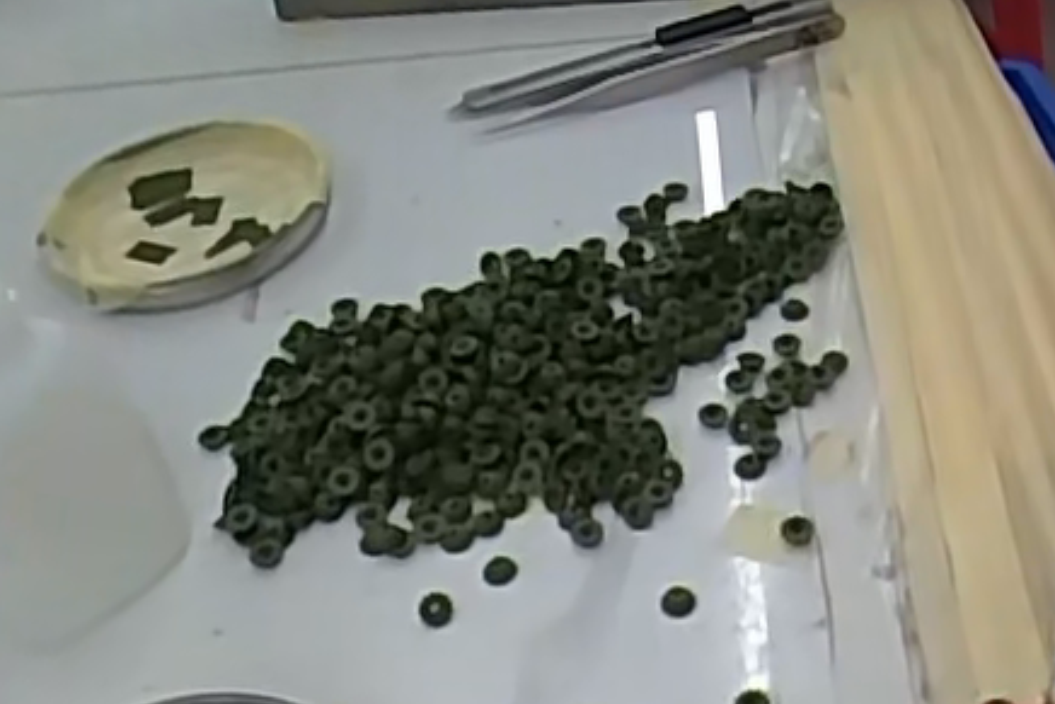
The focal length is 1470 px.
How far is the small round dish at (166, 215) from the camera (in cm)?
43.0
